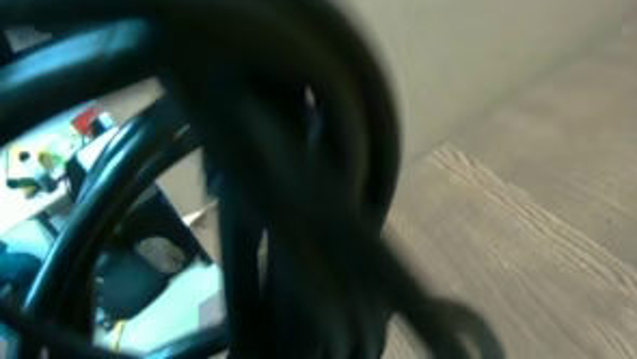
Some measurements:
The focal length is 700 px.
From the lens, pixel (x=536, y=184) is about 30in away.
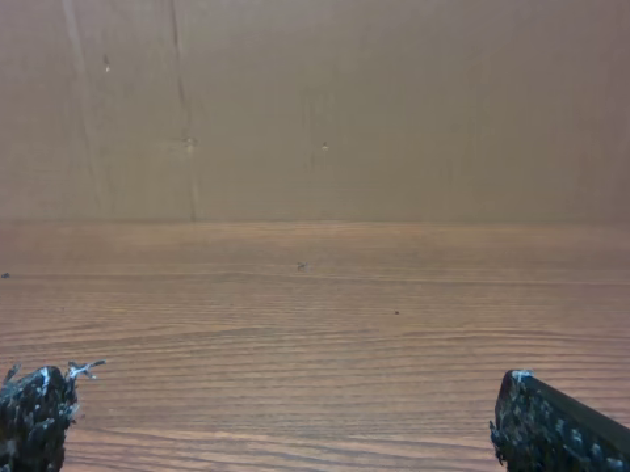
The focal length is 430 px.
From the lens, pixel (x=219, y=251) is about 22in away.
